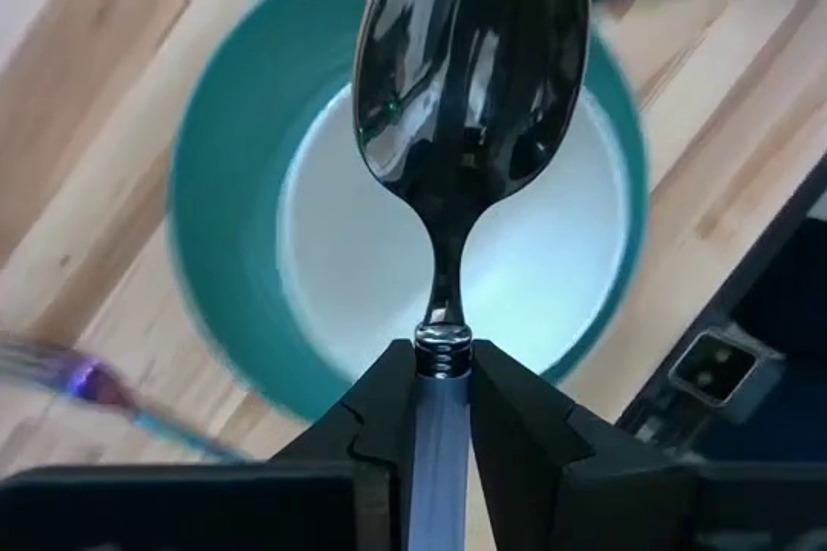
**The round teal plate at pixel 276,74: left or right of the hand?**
Left.

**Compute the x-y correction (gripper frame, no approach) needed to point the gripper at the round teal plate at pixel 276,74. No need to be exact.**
Left 0.07 meters; up 0.07 meters.

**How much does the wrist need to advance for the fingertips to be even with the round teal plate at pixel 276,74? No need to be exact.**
Approx. 0.15 meters.

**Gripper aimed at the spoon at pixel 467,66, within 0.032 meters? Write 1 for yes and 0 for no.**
0

